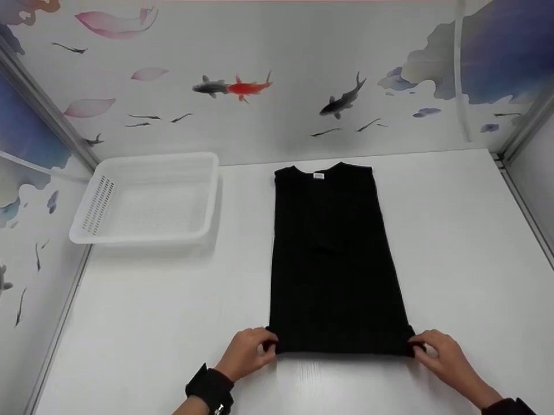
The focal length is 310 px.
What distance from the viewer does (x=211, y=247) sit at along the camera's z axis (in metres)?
0.791

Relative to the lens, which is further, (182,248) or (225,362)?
(182,248)

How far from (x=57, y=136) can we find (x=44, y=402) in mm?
615

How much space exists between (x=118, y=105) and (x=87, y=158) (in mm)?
202

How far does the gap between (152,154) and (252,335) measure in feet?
1.924

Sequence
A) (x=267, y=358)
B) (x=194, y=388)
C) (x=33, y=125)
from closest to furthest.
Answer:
(x=194, y=388) < (x=267, y=358) < (x=33, y=125)

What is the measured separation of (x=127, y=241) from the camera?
830 mm

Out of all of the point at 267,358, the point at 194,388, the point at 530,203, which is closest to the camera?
the point at 194,388

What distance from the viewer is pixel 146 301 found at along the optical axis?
0.720 m

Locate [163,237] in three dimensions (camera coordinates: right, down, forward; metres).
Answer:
(-0.311, 0.080, 0.823)

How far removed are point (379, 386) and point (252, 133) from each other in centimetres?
65.2

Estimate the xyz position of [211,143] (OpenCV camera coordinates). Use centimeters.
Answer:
(-18.6, -17.9, 85.2)

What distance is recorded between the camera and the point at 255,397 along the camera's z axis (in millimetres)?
594

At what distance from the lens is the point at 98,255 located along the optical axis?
81.0 centimetres

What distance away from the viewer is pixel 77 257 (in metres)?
0.843

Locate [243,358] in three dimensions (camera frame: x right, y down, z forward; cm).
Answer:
(-5.9, 25.8, 52.5)

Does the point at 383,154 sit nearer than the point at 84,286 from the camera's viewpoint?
No

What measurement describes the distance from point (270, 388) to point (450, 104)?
0.775 m

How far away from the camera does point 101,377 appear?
0.638 meters

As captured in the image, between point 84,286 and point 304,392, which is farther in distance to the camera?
point 84,286

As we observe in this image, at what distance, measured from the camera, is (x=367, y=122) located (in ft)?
2.704

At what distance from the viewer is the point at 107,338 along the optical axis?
26.75 inches

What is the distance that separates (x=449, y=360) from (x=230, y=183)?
0.654 metres
